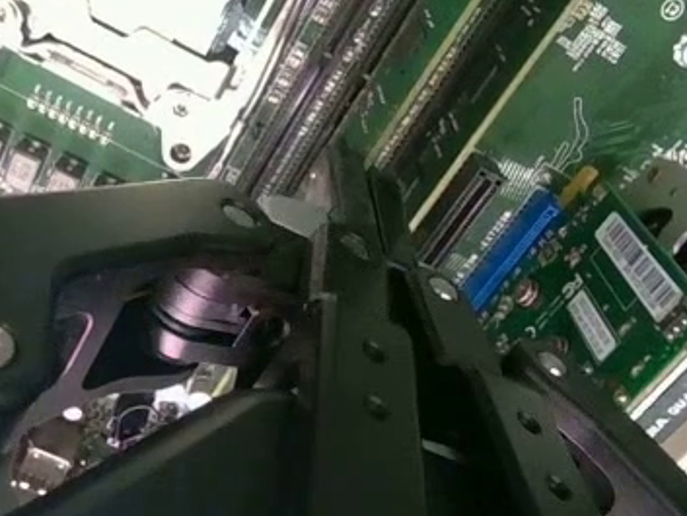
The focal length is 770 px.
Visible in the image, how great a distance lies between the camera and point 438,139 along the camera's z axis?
0.178 metres

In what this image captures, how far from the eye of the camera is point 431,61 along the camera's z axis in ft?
0.541

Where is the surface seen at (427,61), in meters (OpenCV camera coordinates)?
(0.018, -0.042, 0.166)

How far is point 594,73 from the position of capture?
185mm

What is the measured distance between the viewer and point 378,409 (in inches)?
3.53

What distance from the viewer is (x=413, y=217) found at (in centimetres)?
18.1

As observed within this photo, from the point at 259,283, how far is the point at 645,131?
11.9cm

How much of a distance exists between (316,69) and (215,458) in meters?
0.121

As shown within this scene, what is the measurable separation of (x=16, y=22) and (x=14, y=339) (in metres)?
0.121

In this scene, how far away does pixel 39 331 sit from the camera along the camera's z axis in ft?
0.253

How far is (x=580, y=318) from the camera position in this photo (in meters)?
0.166

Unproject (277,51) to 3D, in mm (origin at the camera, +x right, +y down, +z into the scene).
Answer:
(-15, -48, 178)

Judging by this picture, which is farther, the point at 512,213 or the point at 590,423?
the point at 512,213

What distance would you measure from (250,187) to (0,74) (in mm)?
66

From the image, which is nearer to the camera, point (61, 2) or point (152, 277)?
point (152, 277)

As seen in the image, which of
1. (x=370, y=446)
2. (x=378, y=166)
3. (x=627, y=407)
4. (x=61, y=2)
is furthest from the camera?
(x=378, y=166)

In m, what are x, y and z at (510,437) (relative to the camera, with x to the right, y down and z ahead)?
(0.020, 0.021, 0.094)

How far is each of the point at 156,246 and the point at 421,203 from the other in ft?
0.293

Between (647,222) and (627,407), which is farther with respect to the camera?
(647,222)

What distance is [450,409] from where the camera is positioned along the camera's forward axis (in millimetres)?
108

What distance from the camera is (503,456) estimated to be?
91 mm

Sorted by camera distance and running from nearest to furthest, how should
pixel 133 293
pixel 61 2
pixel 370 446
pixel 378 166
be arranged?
pixel 370 446 < pixel 133 293 < pixel 61 2 < pixel 378 166
